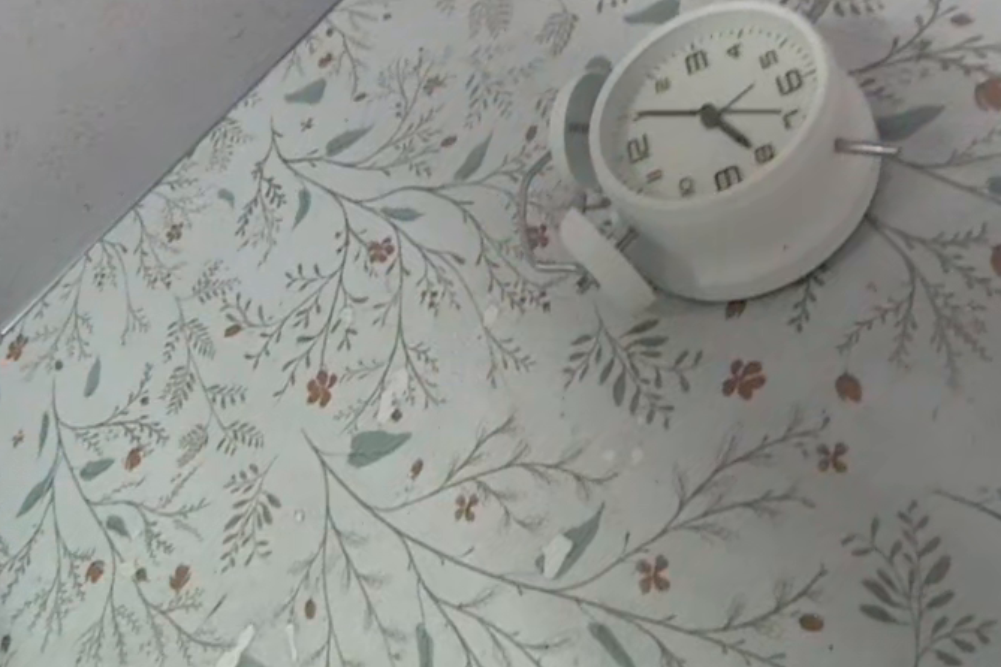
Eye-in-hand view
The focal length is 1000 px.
Please work out how wide the white alarm clock is. -> Best guess: 12.8 centimeters.
camera to the white alarm clock distance pls -> Roughly 40.8 centimeters.
